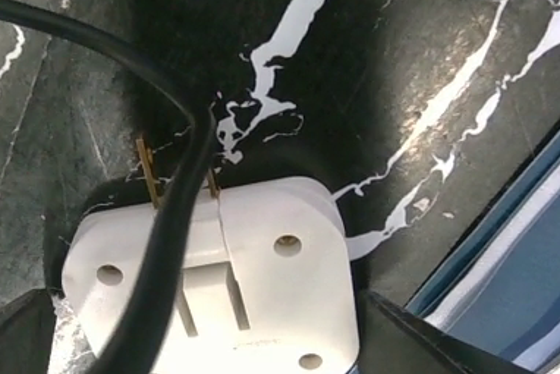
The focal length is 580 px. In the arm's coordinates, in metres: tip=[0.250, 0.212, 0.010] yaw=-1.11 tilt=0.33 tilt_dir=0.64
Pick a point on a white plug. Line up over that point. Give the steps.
White plug: at (263, 324)
Where the gripper would land: (201, 302)
Error right in the image ≈ 0.015 m
Error up in the image ≈ 0.008 m (measured parallel to the ground, though from here the point appears below the landing spot)
Image right, in the arm's axes = (cos(yaw), sin(yaw)) = (cos(-1.11), sin(-1.11)) = (0.445, -0.896)
Image up, in the arm's axes = (-sin(yaw), cos(yaw)) = (0.896, 0.445)
Move = error right × image right + error up × image up = 0.015 × (0.445, -0.896) + 0.008 × (0.896, 0.445) = (0.014, -0.010) m
New position = tip + move = (0.250, 0.212) + (0.014, -0.010) = (0.264, 0.202) m
Length of the move = √(0.014² + (-0.010)²) = 0.017 m
Already lined up (within 0.02 m)? 0.017 < 0.02, so yes
